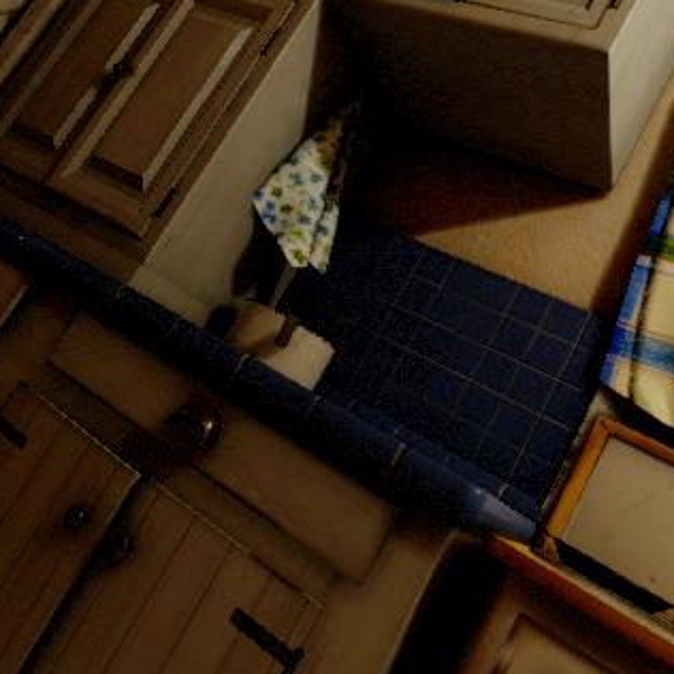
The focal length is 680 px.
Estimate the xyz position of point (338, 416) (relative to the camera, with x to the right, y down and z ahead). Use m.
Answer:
(0.00, 0.10, 0.87)

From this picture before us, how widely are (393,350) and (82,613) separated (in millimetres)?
855

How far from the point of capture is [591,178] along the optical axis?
1.50 metres

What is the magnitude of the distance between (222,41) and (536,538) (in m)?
1.19

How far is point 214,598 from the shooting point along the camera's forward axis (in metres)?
0.89

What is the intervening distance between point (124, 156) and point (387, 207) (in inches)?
26.3

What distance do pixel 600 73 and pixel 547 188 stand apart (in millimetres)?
465

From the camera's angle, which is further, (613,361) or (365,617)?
(613,361)

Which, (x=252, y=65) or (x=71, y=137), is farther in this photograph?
(x=71, y=137)

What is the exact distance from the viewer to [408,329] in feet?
5.20

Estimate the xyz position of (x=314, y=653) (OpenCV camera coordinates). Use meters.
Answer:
(-0.02, 0.36, 0.83)

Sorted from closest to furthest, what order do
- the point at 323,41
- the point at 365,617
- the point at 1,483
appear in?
the point at 365,617
the point at 1,483
the point at 323,41

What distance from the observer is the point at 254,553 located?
894 mm

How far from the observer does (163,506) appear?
0.95 meters

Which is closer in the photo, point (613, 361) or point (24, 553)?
point (24, 553)

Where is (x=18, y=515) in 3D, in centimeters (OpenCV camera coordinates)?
(-45, 25, 102)

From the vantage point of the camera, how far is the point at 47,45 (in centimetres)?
161

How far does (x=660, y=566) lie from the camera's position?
1.25 metres

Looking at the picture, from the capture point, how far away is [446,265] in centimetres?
160

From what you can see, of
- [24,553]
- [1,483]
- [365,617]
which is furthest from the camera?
[1,483]

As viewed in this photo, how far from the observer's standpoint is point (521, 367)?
1.47 m

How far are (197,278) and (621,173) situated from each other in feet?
3.28

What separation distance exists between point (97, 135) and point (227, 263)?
0.39 meters
